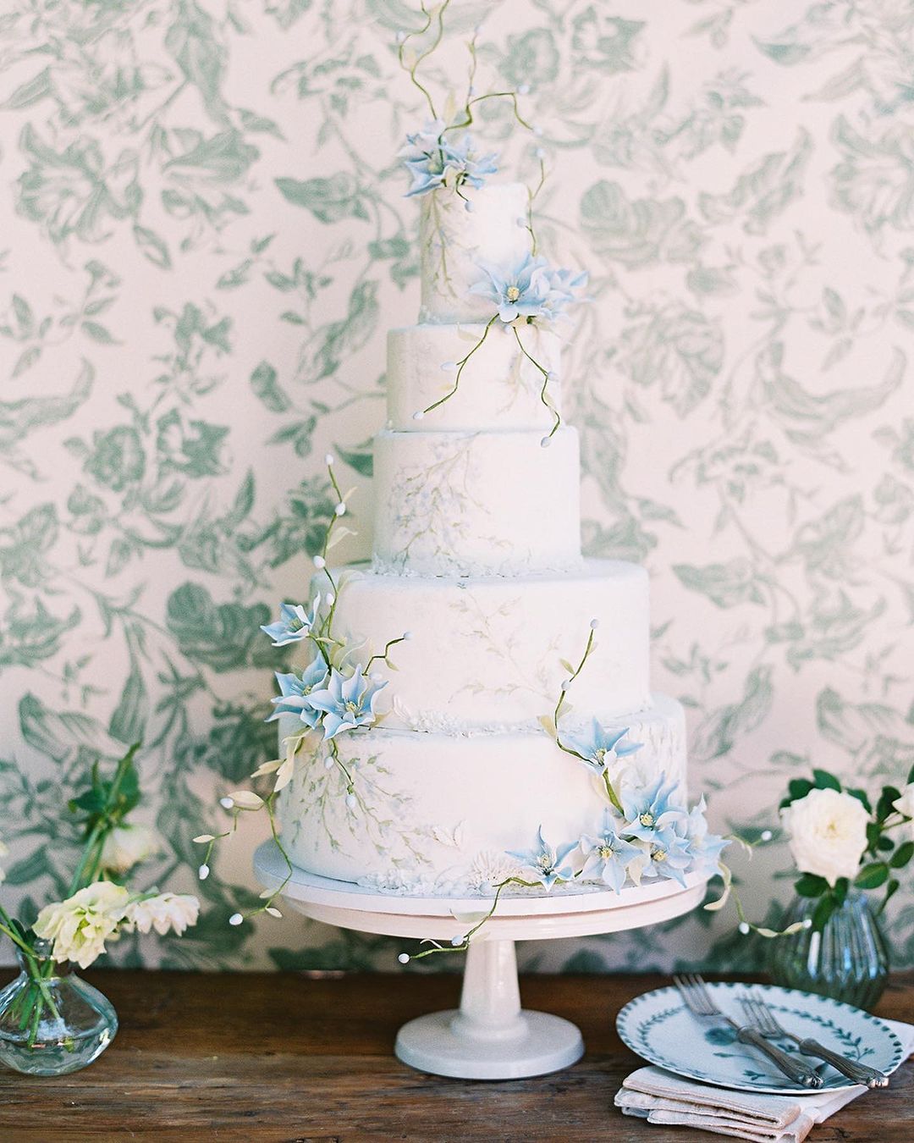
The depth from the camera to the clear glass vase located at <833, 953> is 1.6 meters.
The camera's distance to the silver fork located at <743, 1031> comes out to 1.5 meters.
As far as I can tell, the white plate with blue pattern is 1.4 meters from the camera.
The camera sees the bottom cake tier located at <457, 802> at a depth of 1.4 meters.
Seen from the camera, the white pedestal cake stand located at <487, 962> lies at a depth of 1.5 meters.
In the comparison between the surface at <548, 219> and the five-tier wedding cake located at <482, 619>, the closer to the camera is the five-tier wedding cake located at <482, 619>.
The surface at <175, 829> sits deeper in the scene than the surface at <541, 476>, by 0.3 meters.
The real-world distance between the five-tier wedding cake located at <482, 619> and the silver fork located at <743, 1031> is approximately 0.4 meters.
